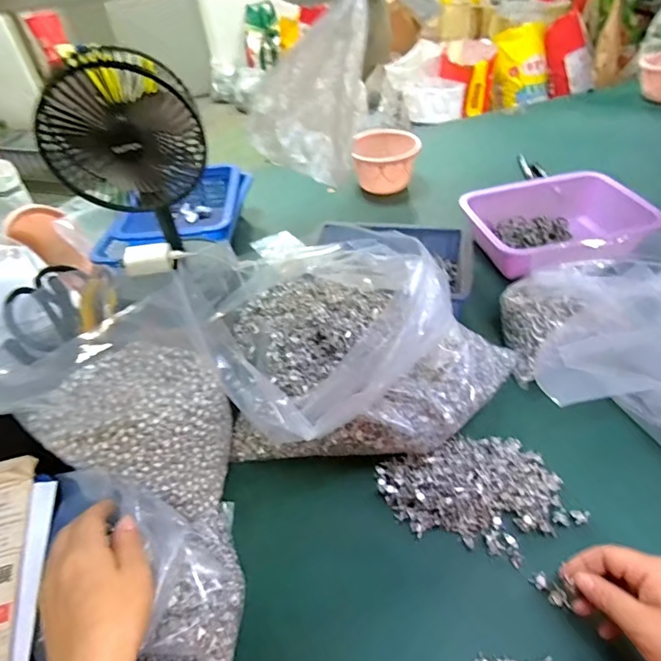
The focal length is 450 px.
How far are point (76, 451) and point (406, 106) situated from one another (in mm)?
2229

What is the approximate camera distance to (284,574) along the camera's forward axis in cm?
43.1

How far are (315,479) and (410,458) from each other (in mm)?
105

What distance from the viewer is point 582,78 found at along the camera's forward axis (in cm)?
215.8

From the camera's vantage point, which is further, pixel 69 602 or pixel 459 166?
pixel 459 166

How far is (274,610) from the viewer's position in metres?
0.411

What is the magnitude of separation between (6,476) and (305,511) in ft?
0.909

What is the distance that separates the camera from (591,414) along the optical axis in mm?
522

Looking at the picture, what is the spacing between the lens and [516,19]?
7.562 feet

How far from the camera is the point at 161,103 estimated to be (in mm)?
463

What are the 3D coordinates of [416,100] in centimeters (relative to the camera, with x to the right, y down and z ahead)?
(40.5, -108.8, 213.6)

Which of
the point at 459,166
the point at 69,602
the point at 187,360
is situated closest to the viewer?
the point at 69,602

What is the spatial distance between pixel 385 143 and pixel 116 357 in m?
0.715

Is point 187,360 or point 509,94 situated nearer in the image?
point 187,360

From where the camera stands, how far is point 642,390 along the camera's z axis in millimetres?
504

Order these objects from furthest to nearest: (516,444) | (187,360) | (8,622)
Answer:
(516,444) → (187,360) → (8,622)

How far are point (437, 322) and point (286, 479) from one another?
0.236 m

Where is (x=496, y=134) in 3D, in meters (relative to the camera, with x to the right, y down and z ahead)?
(0.453, -0.534, 1.233)

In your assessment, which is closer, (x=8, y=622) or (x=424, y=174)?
(x=8, y=622)

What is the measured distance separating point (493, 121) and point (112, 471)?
4.136ft

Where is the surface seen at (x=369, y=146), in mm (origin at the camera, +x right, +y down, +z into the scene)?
(81, -382, 941)

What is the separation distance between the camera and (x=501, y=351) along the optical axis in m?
0.574

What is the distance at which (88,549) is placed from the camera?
0.309m
